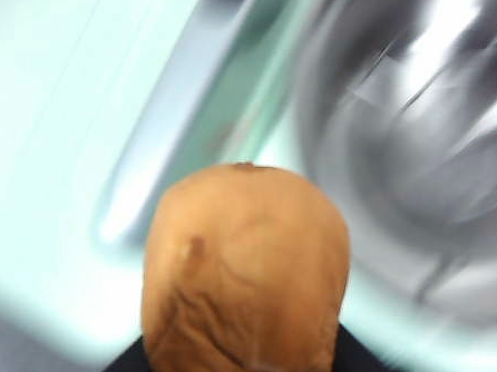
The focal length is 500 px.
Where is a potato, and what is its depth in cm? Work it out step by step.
Pixel: (244, 307)
Edge pixels: (142, 324), (337, 324)
Size in the image = 337 - 142 = 195 px
Physical size ~ 3.4 cm
Depth = focal length * physical size / size in the image = 500 * 3.4 / 195 = 8.7 cm
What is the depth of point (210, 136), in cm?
23.4
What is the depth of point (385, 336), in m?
0.252
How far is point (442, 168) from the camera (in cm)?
23.8
